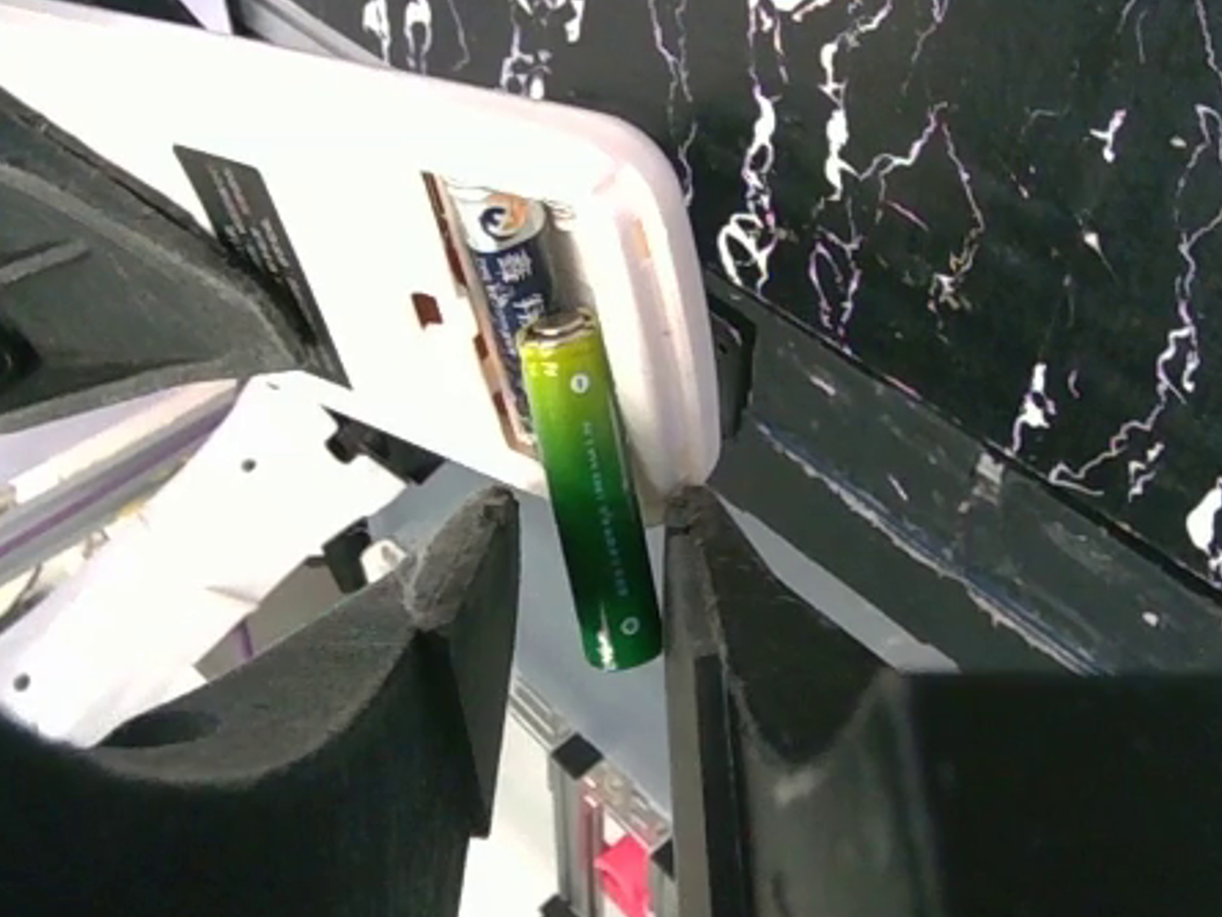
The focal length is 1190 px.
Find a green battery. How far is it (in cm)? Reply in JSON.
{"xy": [567, 361], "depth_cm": 12.8}
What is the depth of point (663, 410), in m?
0.135
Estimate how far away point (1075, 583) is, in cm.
43.3
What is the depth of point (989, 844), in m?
0.036
